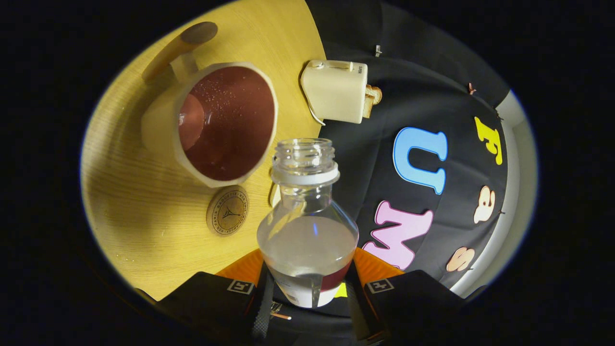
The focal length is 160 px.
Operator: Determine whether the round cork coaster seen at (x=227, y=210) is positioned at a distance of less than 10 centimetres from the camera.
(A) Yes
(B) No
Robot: (B) No
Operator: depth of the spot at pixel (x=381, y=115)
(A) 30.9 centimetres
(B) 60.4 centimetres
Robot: (B) 60.4 centimetres
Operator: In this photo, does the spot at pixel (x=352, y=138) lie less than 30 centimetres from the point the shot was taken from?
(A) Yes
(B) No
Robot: (B) No
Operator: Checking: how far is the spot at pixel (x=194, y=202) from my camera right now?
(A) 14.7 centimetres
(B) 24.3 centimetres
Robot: (A) 14.7 centimetres
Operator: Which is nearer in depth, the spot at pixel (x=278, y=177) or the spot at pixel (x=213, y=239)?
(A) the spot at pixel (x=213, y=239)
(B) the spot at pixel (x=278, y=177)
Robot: (B) the spot at pixel (x=278, y=177)
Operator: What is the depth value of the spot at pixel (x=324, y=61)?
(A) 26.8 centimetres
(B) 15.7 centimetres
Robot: (A) 26.8 centimetres
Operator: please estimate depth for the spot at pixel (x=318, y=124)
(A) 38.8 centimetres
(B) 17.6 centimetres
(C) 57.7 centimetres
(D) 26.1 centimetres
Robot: (C) 57.7 centimetres
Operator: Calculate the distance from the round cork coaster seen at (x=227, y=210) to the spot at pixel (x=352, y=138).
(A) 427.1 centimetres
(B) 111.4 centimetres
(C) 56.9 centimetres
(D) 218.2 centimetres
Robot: (C) 56.9 centimetres
